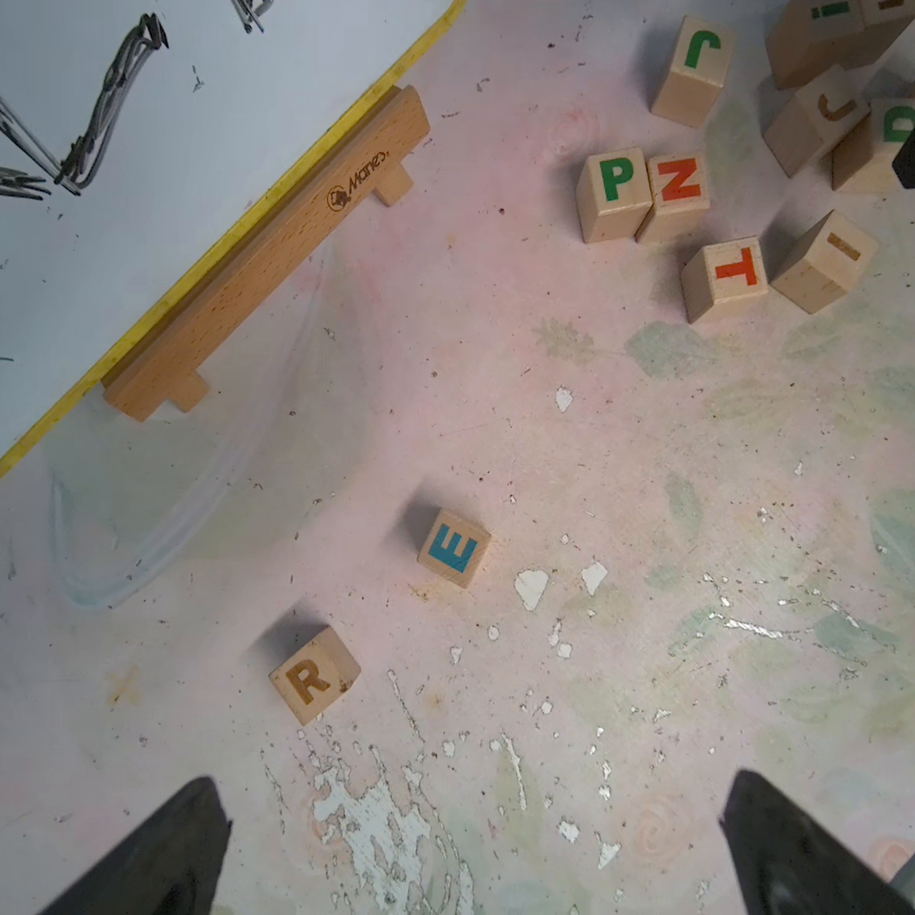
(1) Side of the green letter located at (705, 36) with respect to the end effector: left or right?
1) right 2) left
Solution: 1
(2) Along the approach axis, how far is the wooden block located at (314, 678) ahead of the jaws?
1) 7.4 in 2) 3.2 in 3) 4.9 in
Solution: 3
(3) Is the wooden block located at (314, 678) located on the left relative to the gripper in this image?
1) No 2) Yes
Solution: 2
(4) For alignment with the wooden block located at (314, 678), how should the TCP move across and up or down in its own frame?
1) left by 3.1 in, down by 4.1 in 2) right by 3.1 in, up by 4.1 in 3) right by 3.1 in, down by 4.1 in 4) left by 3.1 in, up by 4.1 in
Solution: 1
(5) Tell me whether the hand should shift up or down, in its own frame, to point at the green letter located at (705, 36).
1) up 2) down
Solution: 1
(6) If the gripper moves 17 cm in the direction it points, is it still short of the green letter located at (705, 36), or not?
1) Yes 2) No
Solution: 1
